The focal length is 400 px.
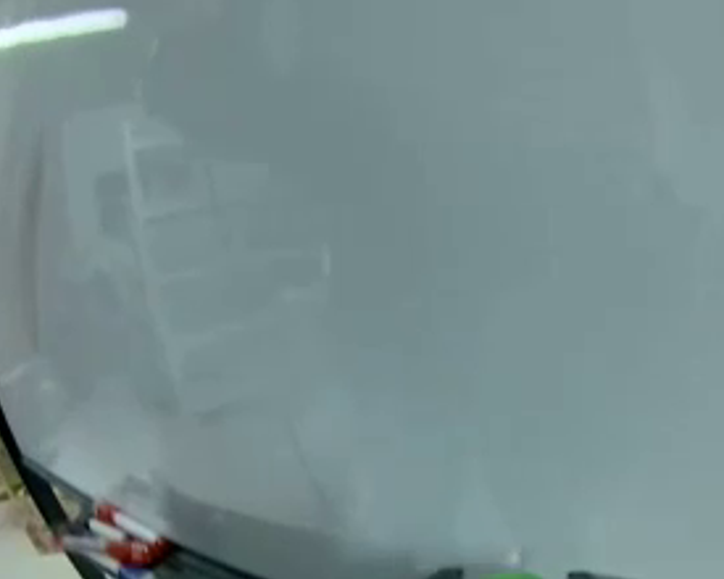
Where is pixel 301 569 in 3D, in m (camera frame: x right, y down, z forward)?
(-0.082, 0.279, 0.367)

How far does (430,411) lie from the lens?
0.286m

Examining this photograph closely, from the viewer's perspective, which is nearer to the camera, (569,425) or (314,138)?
(569,425)

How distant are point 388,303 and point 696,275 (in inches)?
8.19

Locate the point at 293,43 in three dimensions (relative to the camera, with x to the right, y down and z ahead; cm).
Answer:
(-6.5, -19.7, 32.6)

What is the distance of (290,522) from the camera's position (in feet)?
1.216

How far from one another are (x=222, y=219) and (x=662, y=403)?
15.11 inches

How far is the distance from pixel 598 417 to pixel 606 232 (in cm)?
12.2

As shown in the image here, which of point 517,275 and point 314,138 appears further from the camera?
point 314,138

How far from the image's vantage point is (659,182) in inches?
7.39

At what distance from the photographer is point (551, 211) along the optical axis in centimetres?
22.5

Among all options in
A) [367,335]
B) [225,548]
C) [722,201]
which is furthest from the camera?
[225,548]

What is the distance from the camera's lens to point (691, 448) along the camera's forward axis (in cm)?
18.1

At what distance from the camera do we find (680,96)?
176 mm

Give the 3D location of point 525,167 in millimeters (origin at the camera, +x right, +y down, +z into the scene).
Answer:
(95, -79, 232)

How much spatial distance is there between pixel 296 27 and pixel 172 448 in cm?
44.7

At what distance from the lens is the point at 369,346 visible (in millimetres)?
307

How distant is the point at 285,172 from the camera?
334 millimetres

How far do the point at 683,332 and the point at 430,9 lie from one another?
274 mm

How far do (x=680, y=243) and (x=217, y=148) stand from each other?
0.377 m

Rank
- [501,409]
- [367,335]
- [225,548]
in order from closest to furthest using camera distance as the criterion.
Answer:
[501,409]
[367,335]
[225,548]

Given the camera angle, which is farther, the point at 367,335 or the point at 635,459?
the point at 367,335

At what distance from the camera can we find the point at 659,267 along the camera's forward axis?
19.1 centimetres
